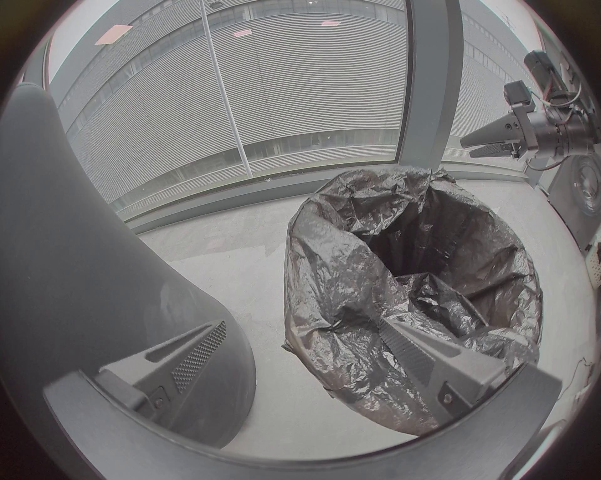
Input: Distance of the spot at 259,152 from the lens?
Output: About 50.0 cm.
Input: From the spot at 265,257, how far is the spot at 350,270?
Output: They're about 32.2 cm apart.
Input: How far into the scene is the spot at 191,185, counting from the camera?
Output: Around 53.7 cm.
